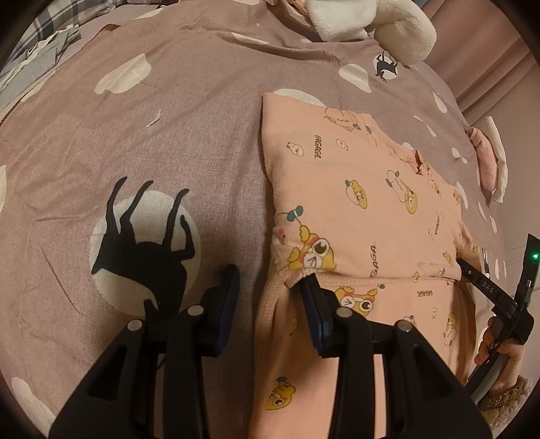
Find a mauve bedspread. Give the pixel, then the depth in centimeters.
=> x=168, y=134, 12.1 cm
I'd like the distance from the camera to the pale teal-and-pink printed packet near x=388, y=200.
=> Not in the image.
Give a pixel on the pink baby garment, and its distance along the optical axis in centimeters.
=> x=365, y=202, 13.6 cm
